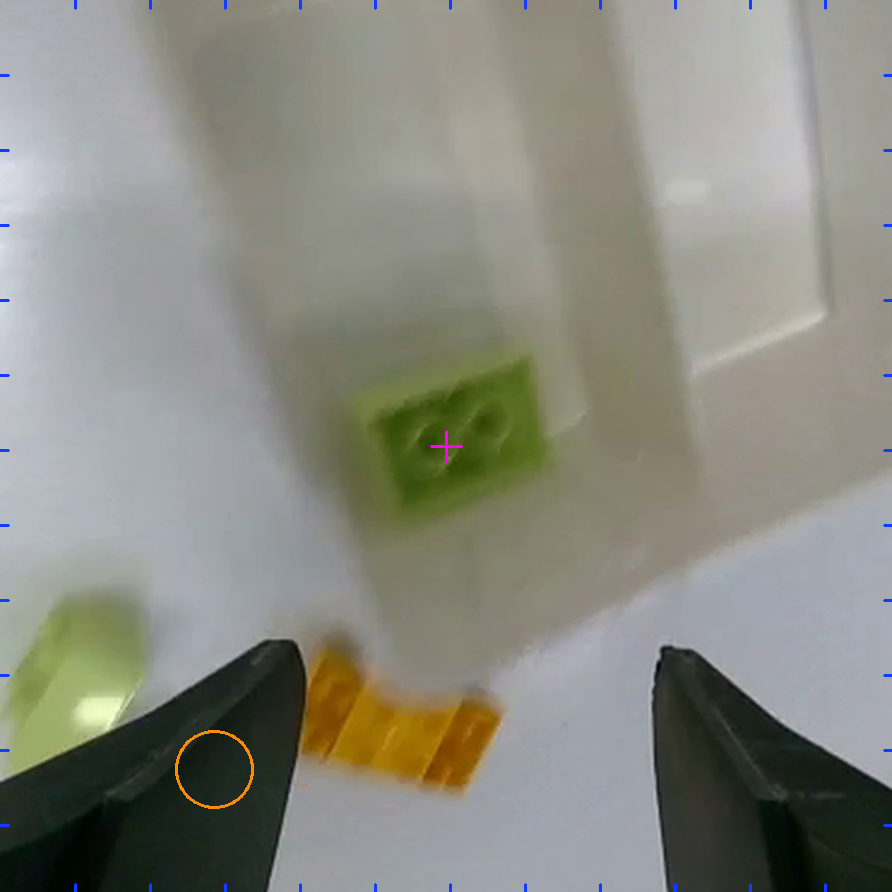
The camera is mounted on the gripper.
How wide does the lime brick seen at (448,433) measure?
46 mm
